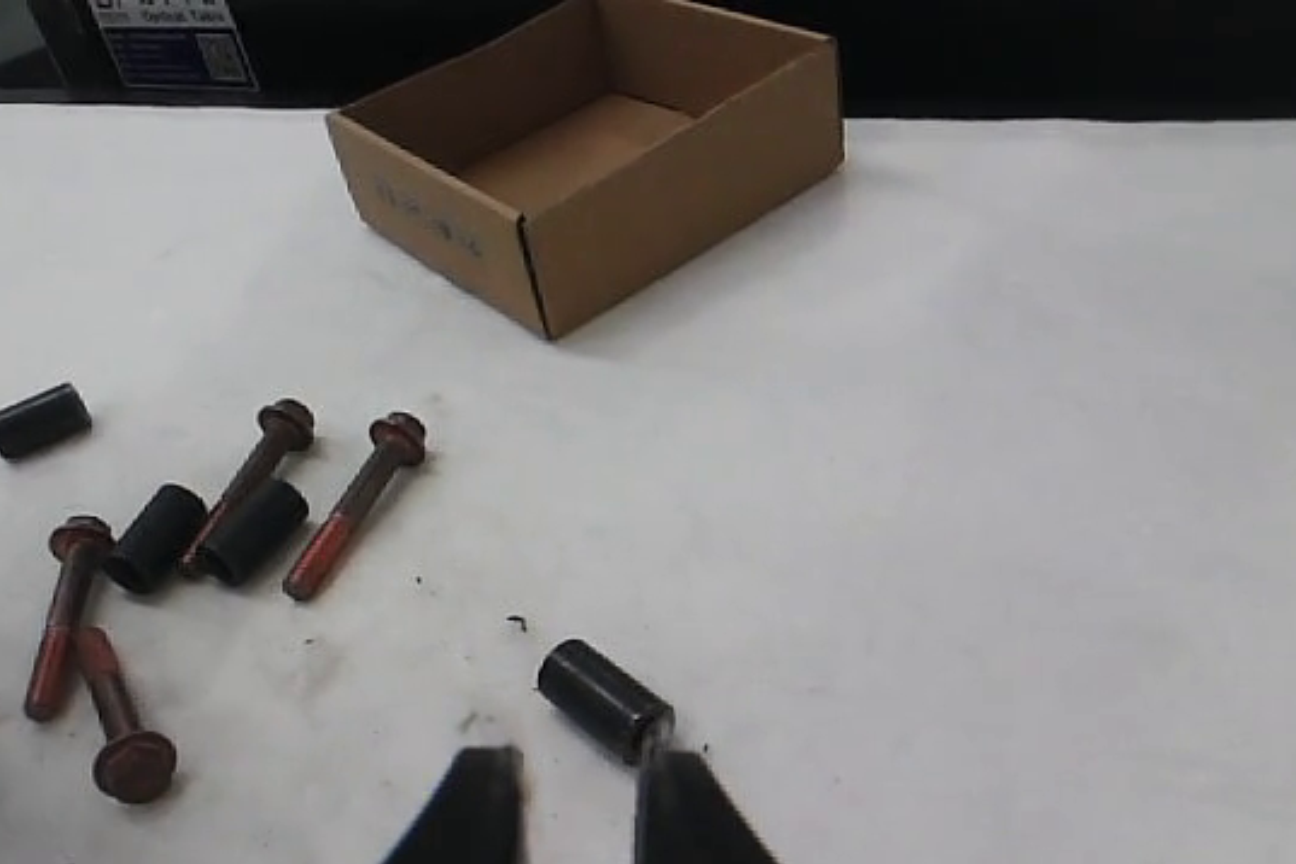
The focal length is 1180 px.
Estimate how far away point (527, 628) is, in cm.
32.8
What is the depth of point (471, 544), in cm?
35.9
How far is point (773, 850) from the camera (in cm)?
26.3
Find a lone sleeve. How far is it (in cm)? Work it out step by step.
Location: (606, 701)
Edge pixels: (547, 654), (660, 748)
Size in pixels = sqrt((660 - 547)**2 + (748 - 654)**2) = 147 px
Actual size ~ 3.7 cm
Distance = focal length * actual size / size in pixels = 1180 * 3.7 / 147 = 29.7 cm
